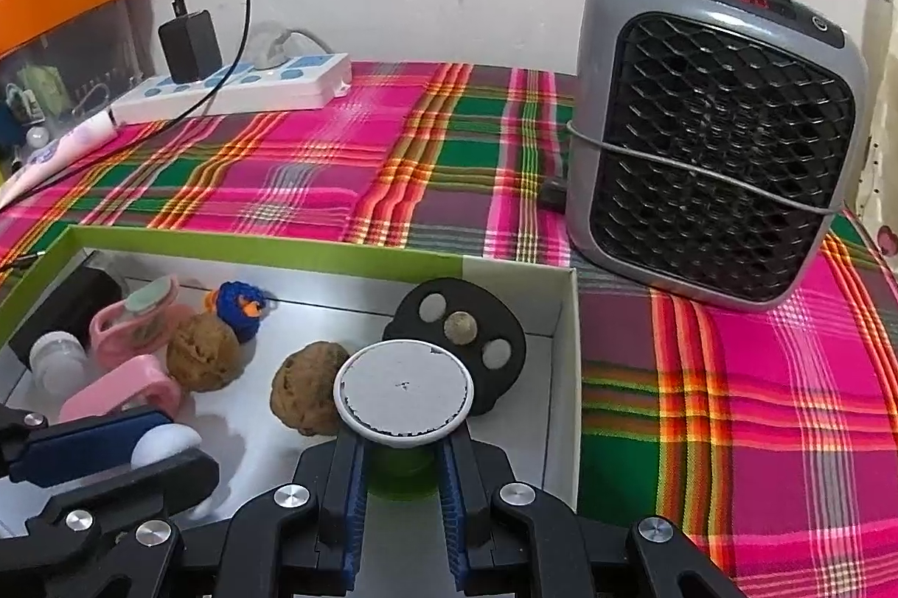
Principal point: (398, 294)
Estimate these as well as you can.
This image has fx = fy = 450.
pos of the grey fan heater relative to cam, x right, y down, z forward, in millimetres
[106, -55, 115]

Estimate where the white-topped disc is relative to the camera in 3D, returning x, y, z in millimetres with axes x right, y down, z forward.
[1, 24, 106]

